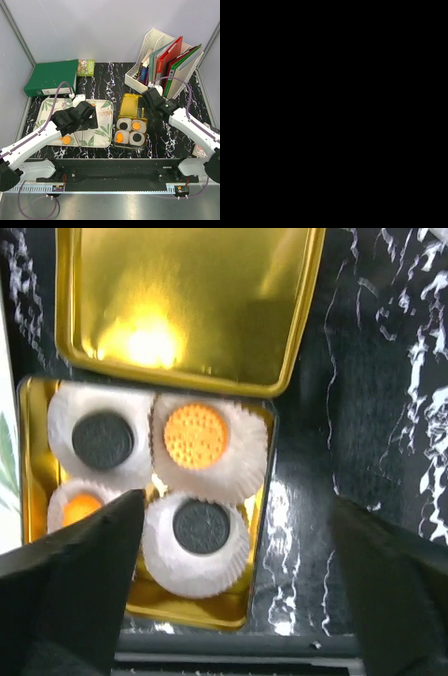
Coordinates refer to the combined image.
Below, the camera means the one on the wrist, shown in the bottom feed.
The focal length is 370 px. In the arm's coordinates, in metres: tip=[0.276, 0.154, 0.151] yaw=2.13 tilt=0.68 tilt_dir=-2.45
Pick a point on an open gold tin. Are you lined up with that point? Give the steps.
Open gold tin: at (201, 613)
Going straight down, the gripper lands at: (253, 449)
Offset right in the picture ≈ -0.038 m
Offset up in the picture ≈ -0.123 m
Picture right, in the arm's axes = (cos(yaw), sin(yaw)) = (cos(2.13), sin(2.13)) = (-0.531, 0.848)
Picture up, in the arm's axes = (-sin(yaw), cos(yaw)) = (-0.848, -0.531)
Move = offset right × picture right + offset up × picture up = -0.038 × (-0.531, 0.848) + (-0.123) × (-0.848, -0.531) = (0.124, 0.033) m
New position = tip + move = (0.276, 0.154) + (0.124, 0.033) = (0.400, 0.187) m
Distance to move = √(0.124² + 0.033²) = 0.128 m
Lined up (within 0.02 m)? 0.128 ≥ 0.02, so no
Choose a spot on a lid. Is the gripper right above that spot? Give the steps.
Lid: at (189, 294)
Going straight down, the gripper lands at: (253, 449)
Offset right in the picture ≈ -0.046 m
Offset up in the picture ≈ 0.111 m
Picture right, in the arm's axes = (cos(yaw), sin(yaw)) = (cos(2.13), sin(2.13)) = (-0.531, 0.848)
Picture up, in the arm's axes = (-sin(yaw), cos(yaw)) = (-0.848, -0.531)
Move = offset right × picture right + offset up × picture up = -0.046 × (-0.531, 0.848) + 0.111 × (-0.848, -0.531) = (-0.070, -0.098) m
New position = tip + move = (0.276, 0.154) + (-0.070, -0.098) = (0.206, 0.056) m
Distance to move = √((-0.070)² + (-0.098)²) = 0.120 m
Lined up (within 0.02 m)? 0.120 ≥ 0.02, so no
